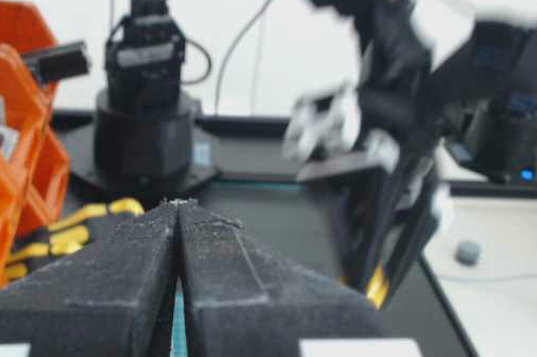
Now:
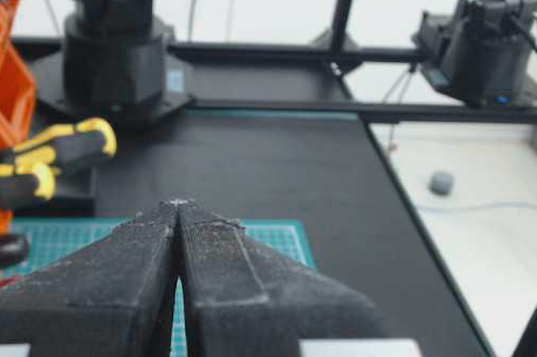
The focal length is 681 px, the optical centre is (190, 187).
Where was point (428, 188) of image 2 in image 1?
[454, 258]
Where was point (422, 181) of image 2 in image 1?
[447, 250]
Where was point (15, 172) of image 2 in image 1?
[50, 252]
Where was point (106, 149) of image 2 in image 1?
hidden
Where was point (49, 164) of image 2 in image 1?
[83, 243]
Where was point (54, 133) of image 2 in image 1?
[87, 212]
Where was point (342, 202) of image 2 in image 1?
hidden
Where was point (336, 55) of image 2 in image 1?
hidden
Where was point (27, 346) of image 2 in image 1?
on the gripper
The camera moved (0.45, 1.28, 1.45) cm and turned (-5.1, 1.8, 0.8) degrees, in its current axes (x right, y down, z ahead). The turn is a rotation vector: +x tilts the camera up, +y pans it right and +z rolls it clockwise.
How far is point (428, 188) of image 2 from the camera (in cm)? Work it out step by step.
Match in image 1: (454, 258)
Lens distortion: small
Without the rotation = (454, 258) rotated by (5.1, -1.8, -0.8) degrees = (429, 193)
Shift in y = 193 - 188 = 5 px, too small to triangulate
Estimated depth ≈ 196.6 cm
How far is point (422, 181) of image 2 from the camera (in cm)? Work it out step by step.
Match in image 1: (447, 250)
Lens distortion: small
Without the rotation = (447, 250) rotated by (5.1, -1.8, -0.8) degrees = (422, 185)
Shift in y = 185 - 181 = 4 px, too small to triangulate
Estimated depth ≈ 199.5 cm
